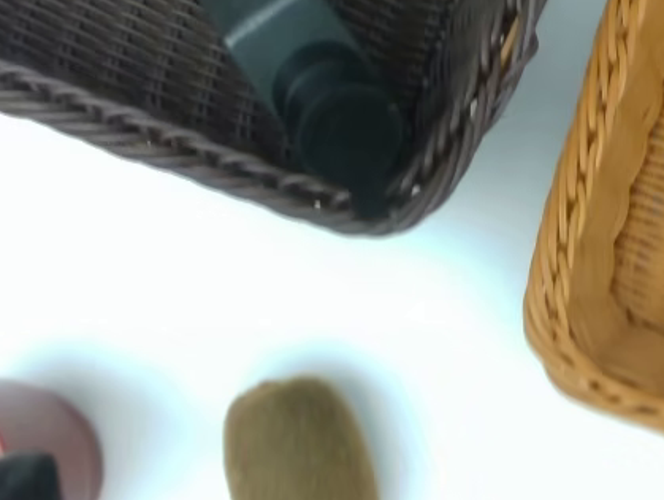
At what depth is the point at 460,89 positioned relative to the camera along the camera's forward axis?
0.996 feet

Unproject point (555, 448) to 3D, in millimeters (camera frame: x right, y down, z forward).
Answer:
(89, 79, 376)

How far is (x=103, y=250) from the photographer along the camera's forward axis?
415 millimetres

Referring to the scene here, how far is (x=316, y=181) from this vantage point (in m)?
0.309

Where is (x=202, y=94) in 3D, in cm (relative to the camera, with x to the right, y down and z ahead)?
(-5.5, -6.6, 41.0)

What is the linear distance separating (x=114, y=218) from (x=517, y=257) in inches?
6.76

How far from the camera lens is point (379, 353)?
0.391 metres

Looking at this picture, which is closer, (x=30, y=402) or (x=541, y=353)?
(x=541, y=353)

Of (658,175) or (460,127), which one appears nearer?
(460,127)

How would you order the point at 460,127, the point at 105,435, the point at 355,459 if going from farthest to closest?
the point at 105,435 → the point at 355,459 → the point at 460,127

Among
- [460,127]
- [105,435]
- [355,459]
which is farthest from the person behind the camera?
[105,435]

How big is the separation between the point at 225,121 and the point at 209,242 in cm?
5.1

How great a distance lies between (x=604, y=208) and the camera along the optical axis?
1.107ft

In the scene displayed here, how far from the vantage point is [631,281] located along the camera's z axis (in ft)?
1.196

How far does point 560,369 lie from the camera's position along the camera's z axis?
31.3cm

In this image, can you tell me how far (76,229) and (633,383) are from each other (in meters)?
0.240

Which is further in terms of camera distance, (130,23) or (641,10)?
(130,23)

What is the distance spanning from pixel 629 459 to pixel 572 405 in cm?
3.0

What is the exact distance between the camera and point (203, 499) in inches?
15.51

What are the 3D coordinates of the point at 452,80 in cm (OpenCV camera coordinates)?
(4.1, -5.8, 32.5)

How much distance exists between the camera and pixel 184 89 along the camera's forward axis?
41.2 cm

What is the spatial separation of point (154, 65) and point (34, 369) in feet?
0.450

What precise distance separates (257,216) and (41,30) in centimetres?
12.3
